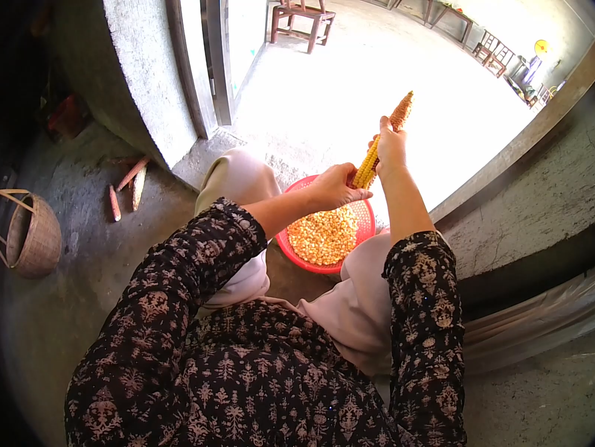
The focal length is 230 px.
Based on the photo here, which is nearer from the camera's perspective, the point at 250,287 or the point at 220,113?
the point at 250,287

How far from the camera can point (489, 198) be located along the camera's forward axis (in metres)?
0.387

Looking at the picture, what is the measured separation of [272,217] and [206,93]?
0.684 meters

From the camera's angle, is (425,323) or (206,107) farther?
(206,107)

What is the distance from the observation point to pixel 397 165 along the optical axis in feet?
0.966

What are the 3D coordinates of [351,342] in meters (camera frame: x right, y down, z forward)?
(0.083, 0.188, 0.321)

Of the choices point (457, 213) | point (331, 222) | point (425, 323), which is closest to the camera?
point (425, 323)

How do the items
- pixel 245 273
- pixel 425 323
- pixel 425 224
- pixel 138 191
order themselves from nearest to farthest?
pixel 425 323 → pixel 425 224 → pixel 245 273 → pixel 138 191

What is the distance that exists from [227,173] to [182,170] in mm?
653

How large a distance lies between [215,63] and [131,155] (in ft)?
2.399

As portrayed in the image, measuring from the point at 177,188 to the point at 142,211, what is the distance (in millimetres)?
190

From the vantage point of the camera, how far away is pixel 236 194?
333mm

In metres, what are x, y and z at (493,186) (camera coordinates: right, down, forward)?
(0.423, -0.083, 0.356)

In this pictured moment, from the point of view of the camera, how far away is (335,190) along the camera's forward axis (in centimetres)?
34.8

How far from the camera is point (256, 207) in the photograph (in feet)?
1.020

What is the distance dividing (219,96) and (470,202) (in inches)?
35.68

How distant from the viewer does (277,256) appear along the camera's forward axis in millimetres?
810

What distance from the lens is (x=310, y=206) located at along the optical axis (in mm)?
342

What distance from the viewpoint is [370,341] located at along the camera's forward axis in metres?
0.313

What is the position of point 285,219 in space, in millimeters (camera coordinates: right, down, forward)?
(-17, -6, 332)

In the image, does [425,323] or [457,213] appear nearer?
[425,323]

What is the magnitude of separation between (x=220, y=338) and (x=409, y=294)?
0.885 feet

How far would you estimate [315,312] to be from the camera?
40.4 centimetres
